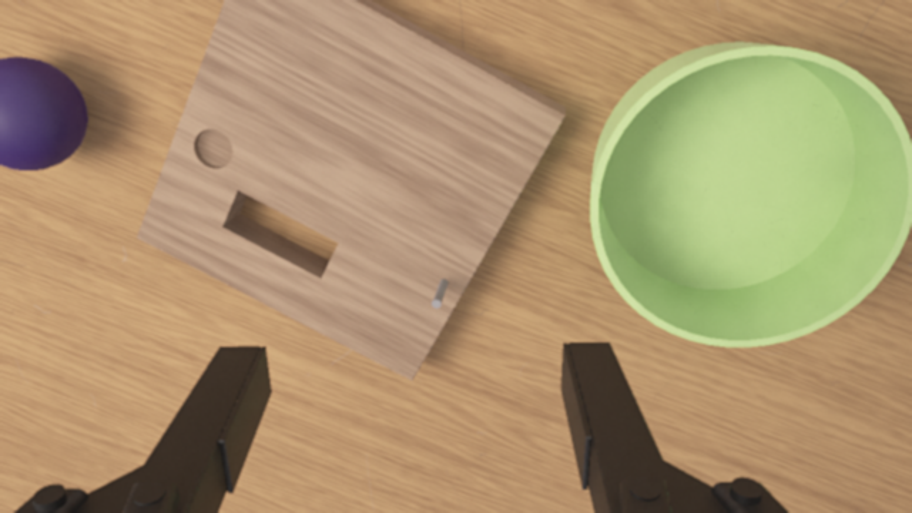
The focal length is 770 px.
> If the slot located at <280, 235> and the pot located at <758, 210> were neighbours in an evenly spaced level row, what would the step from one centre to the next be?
0.225 m.
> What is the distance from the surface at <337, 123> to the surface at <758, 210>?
0.213 m.
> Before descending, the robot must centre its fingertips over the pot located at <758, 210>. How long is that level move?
0.113 m.
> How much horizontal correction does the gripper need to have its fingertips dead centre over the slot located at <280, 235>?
0.122 m.
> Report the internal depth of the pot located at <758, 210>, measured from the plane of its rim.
0.053 m.
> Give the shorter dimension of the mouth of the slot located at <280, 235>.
0.023 m.
